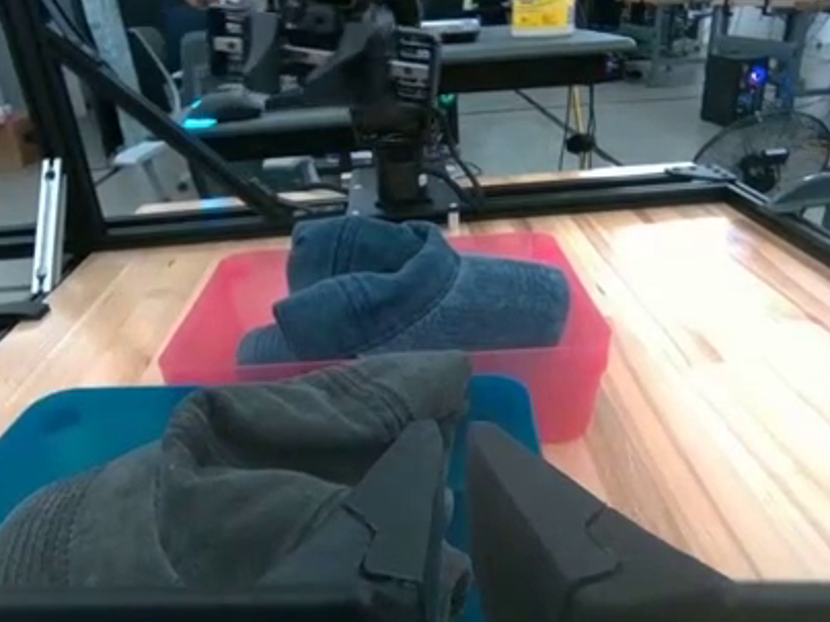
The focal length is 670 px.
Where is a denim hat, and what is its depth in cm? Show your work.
Pixel: (391, 294)
Endpoints: (290, 291), (563, 276)
Size in the image = sqrt((563 - 290)^2 + (291 - 276)^2) = 273 px
Physical size ≈ 16.6 cm
Depth = focal length * physical size / size in the image = 670 * 16.6 / 273 = 40.7 cm
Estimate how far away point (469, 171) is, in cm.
81.9
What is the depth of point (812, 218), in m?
0.671
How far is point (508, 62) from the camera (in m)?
1.029
